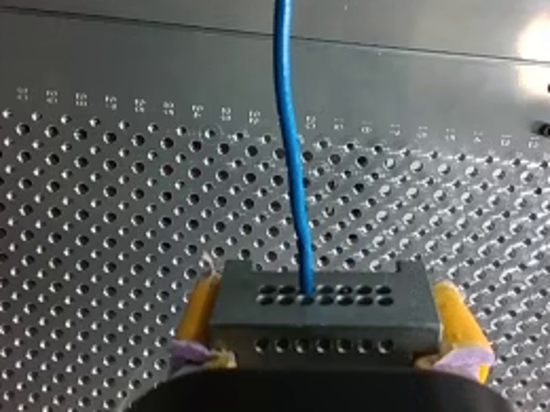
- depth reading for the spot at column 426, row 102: 17.4 inches
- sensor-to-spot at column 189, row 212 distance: 18.8 inches
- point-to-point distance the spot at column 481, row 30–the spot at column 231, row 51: 6.7 inches
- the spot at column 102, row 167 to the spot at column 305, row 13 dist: 7.2 inches
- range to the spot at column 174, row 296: 19.7 inches
